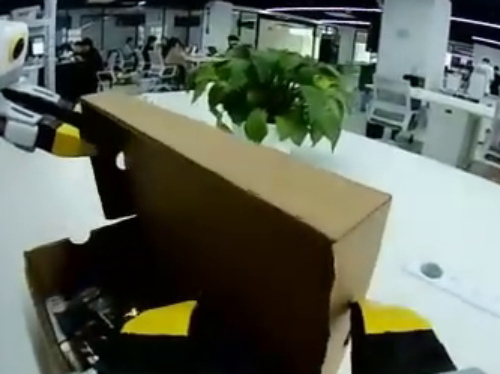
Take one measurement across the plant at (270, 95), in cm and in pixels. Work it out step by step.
Real size ≈ 35.3 cm
Edge pixels: (190, 86), (345, 105)
Size in the image = √((345 - 190)² + (105 - 86)²) = 156 px
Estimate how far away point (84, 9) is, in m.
5.168
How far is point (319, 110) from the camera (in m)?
0.640
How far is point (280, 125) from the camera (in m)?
0.625
